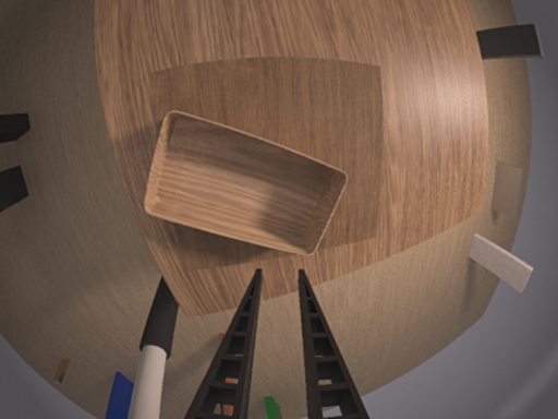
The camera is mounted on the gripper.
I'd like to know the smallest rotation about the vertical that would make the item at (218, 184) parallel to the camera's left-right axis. 21 deg.
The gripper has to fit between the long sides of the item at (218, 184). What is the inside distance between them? 5.9 inches.
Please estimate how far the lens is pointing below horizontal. 66 deg.
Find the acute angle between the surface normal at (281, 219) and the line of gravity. 0 deg.
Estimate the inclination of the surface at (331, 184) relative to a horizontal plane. 89 deg.
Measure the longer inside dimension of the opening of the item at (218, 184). 11.1 inches.
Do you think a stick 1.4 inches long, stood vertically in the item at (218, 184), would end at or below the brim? Yes.
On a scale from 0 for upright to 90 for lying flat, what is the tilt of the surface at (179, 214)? 0 deg.
